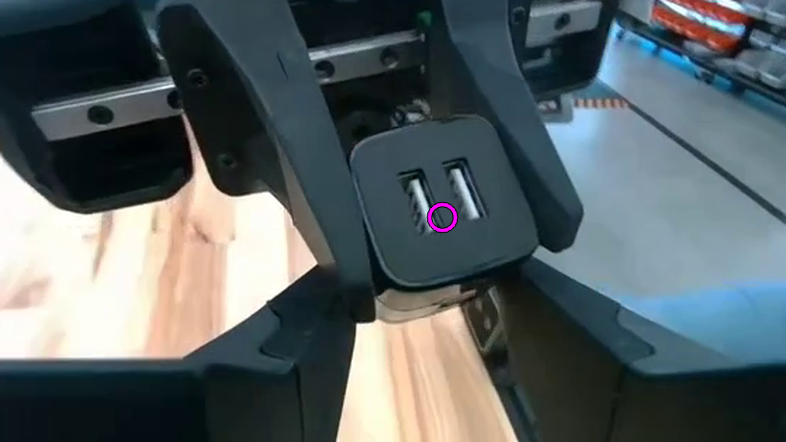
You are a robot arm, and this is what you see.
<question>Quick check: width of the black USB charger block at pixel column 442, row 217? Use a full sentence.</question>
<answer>The black USB charger block at pixel column 442, row 217 is approximately 3.0 cm in width.</answer>
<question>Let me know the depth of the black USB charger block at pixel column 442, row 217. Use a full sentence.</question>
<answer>Looking through the camera, the black USB charger block at pixel column 442, row 217 is about 8.2 cm away.</answer>
